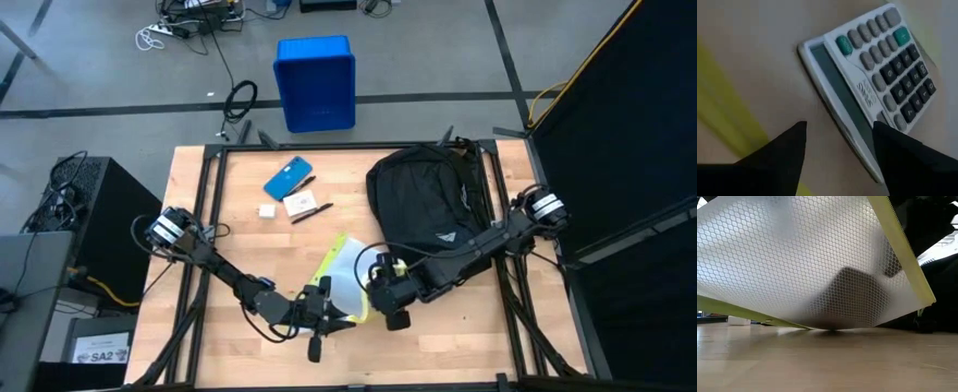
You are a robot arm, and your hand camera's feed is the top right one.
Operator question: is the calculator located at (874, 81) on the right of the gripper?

Yes.

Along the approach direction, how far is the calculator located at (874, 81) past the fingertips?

The fingertips would draw level with the calculator located at (874, 81) after a forward move of 9.2 cm.

